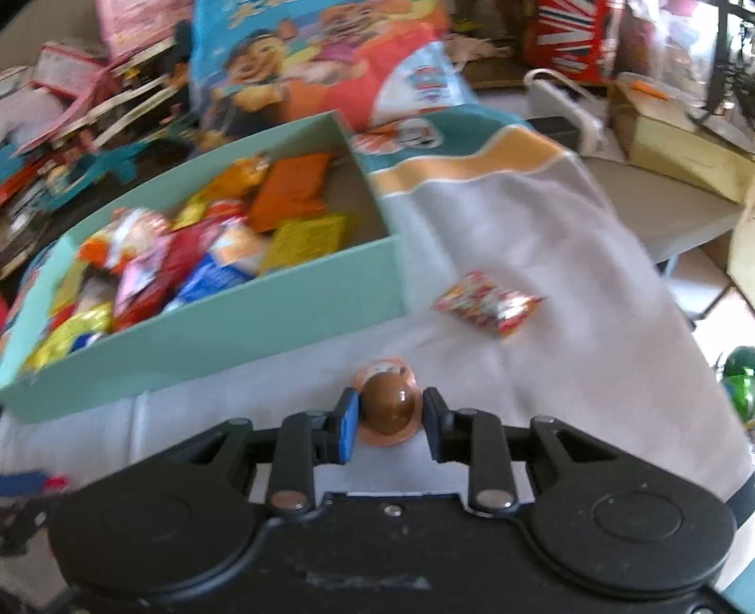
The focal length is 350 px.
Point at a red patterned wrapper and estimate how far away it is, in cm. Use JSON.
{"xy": [491, 305], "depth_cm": 19.9}
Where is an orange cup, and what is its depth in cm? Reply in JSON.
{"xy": [390, 409], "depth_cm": 13.1}
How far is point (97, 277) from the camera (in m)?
0.254
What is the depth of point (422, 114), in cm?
36.6
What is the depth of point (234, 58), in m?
0.382
